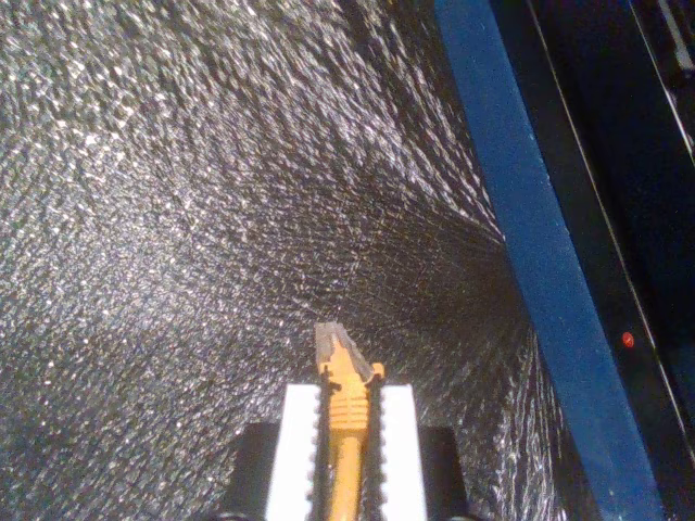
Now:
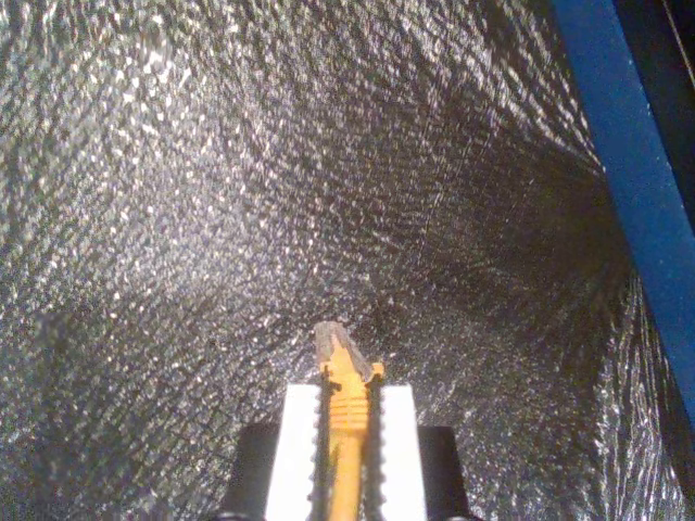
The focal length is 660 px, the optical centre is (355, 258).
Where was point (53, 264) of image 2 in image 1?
out of view
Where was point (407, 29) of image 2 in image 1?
[326, 114]
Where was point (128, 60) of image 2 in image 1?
[66, 143]
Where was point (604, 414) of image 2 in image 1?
[502, 462]
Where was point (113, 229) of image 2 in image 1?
[48, 301]
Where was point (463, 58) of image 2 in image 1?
[376, 139]
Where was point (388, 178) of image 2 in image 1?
[307, 249]
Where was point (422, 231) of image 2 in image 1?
[339, 297]
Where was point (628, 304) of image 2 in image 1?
[524, 360]
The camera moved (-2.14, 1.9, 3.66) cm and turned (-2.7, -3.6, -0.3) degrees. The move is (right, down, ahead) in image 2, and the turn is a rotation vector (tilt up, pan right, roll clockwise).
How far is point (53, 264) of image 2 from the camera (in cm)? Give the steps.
Match in image 1: out of view, so can't triangulate
Depth ≈ 31.4 cm
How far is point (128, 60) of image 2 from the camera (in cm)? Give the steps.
Match in image 1: (66, 143)
Lens distortion: small
Without the rotation = (66, 143) rotated by (2.7, 3.6, 0.3) degrees = (112, 113)
Shift in y = 113 − 60 = 53 px
Pixels from centre = 113 − 258 = -145 px
Depth = (focal length × move down − pixels from centre × move ahead) ÷ shift = (660 × 1.9 − (-145) × 3.66) ÷ 53 = (1254 − (-530.7)) ÷ 53 = 1784.7 ÷ 53 = 33.7 cm
